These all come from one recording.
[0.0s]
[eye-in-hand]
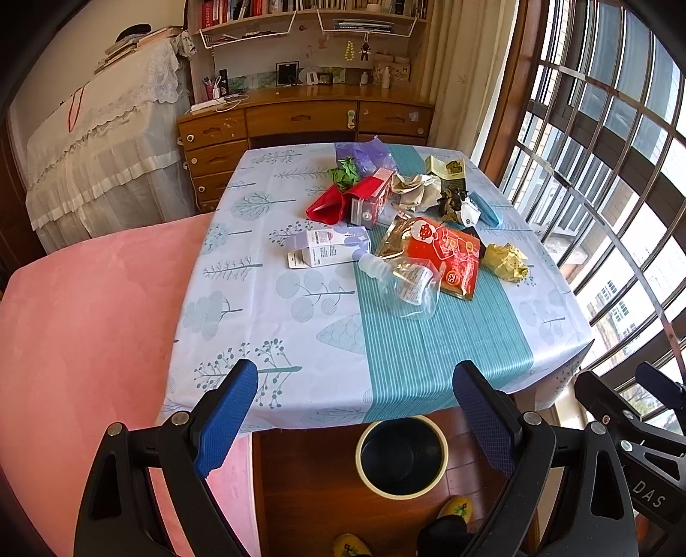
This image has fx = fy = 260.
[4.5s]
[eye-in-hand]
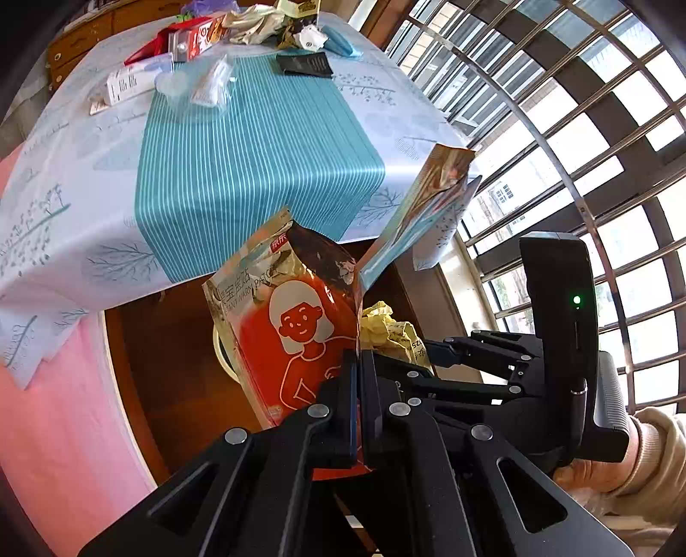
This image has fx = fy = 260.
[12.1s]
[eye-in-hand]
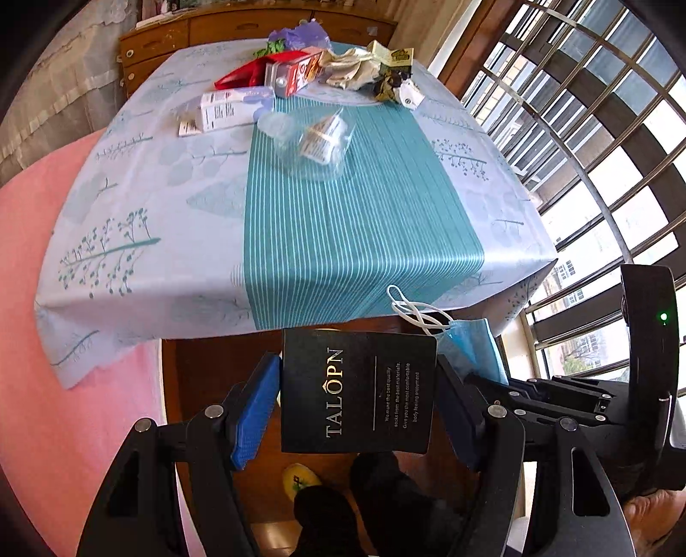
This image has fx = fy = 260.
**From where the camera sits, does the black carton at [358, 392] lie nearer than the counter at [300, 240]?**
Yes

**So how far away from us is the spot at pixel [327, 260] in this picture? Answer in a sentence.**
The spot at pixel [327, 260] appears at a camera distance of 198 millimeters.

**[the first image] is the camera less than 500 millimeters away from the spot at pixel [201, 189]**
No

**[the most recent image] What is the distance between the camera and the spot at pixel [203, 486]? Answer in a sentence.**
The camera's distance to the spot at pixel [203, 486] comes out to 44 millimeters.

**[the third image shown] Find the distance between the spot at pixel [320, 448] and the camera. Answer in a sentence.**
The spot at pixel [320, 448] has a depth from the camera of 98 millimeters.

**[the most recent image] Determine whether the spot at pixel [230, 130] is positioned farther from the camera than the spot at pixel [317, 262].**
Yes

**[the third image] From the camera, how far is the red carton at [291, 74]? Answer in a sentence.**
Relative to the camera, the red carton at [291, 74] sits at a depth of 237 millimeters.

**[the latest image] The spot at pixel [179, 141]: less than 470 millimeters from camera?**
Yes

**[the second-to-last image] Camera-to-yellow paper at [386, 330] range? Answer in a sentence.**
The camera's distance to the yellow paper at [386, 330] comes out to 189 millimeters.

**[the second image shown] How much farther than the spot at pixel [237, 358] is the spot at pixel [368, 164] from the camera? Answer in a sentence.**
The extra depth of the spot at pixel [368, 164] over the spot at pixel [237, 358] is 90 millimeters.

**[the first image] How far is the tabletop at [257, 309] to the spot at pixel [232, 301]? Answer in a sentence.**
The actual distance between the tabletop at [257, 309] and the spot at pixel [232, 301] is close to 40 millimeters.

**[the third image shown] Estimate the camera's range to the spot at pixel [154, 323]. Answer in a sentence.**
The camera sees the spot at pixel [154, 323] at a depth of 195 millimeters.

